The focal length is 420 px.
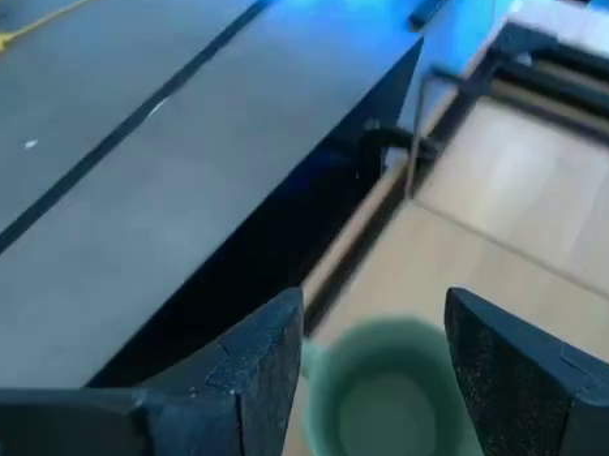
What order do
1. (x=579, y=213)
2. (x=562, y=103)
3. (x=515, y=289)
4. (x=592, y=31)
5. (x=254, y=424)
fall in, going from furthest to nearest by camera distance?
(x=592, y=31)
(x=562, y=103)
(x=579, y=213)
(x=515, y=289)
(x=254, y=424)

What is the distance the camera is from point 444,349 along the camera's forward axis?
20.4 centimetres

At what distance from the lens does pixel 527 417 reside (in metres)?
0.067

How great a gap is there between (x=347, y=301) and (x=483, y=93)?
295 mm

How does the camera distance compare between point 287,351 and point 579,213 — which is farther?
point 579,213

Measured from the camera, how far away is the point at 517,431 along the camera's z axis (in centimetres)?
7.0

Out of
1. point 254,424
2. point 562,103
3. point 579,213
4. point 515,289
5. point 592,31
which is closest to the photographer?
point 254,424

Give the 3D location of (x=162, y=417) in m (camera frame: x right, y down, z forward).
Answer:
(-0.013, 0.017, 0.039)

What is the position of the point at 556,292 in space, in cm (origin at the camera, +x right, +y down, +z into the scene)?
(18.4, 4.7, 29.4)

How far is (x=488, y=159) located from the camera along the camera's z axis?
1.333ft

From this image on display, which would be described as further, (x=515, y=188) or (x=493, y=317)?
(x=515, y=188)

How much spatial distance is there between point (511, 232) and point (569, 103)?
0.591ft

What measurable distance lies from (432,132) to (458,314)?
348 millimetres

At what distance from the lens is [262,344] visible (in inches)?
2.87

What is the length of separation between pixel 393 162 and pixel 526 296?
17.3 cm

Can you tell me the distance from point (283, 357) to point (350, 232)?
10.92 inches

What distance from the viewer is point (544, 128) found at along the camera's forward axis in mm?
419

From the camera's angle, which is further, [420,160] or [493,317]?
[420,160]

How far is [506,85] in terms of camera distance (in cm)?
45.0

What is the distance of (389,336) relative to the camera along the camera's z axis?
21.0 centimetres

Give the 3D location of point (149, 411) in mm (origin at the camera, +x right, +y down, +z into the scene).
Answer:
(-13, 15, 36)

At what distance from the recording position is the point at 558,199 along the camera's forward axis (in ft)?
1.238

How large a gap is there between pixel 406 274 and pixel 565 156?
0.228 meters
